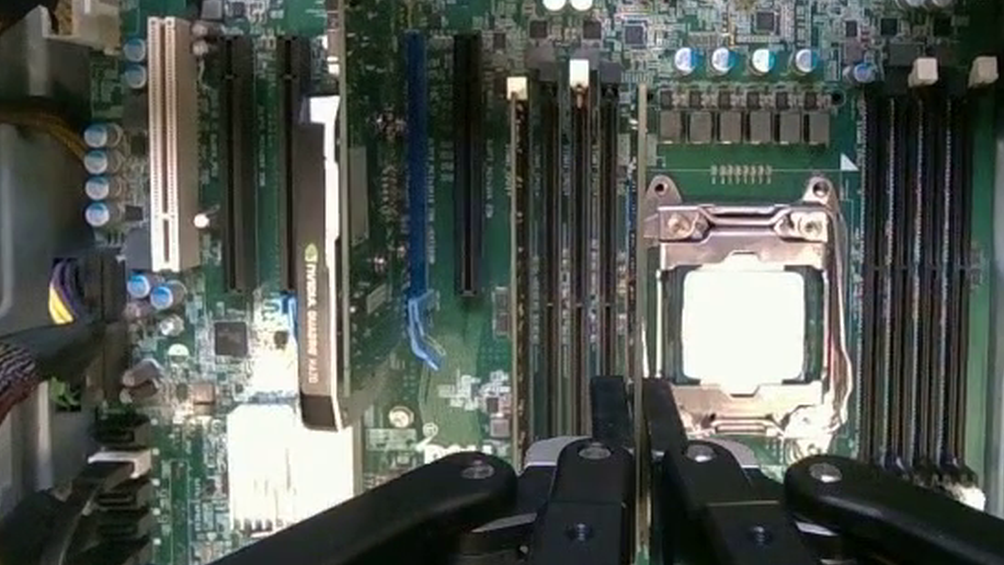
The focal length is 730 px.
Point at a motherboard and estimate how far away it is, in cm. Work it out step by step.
Position in the image: (433, 173)
Opposite edges: (89, 210), (990, 200)
Size in the image = √((990 - 89)² + (210 - 200)²) = 901 px
Actual size ≈ 31.6 cm
Distance from the camera = focal length × actual size / size in the image = 730 × 31.6 / 901 = 25.6 cm
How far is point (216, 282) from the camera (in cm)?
25.8
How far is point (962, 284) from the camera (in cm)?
25.5
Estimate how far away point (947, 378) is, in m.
0.256
